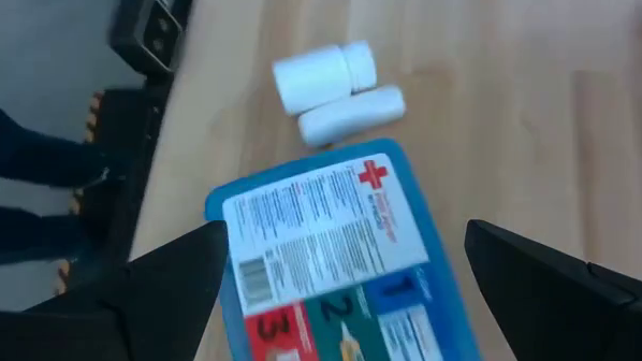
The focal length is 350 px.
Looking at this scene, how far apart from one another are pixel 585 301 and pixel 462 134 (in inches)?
8.29

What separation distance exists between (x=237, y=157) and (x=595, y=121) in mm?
269

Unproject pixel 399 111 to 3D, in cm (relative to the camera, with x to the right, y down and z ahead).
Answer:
(5.8, -5.1, 25.6)

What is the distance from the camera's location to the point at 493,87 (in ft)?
0.88

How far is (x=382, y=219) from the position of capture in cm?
20.7

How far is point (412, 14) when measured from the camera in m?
0.29

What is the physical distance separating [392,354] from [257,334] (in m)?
0.07

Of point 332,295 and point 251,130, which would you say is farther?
point 251,130

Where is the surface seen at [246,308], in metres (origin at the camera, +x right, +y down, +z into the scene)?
(-0.042, 0.073, 0.198)

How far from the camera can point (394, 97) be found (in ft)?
0.83

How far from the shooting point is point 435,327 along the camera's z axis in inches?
7.48

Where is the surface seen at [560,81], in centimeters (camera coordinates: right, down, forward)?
(18.4, -7.6, 26.4)

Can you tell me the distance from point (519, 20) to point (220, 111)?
252 millimetres

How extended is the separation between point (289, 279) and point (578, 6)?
0.31 metres

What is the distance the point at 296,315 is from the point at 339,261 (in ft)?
0.12

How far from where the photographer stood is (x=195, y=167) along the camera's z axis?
272 millimetres

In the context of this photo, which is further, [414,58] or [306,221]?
[414,58]

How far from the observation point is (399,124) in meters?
0.27

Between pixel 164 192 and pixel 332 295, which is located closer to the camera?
pixel 332 295

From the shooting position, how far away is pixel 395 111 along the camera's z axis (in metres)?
0.26

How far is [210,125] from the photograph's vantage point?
280 mm
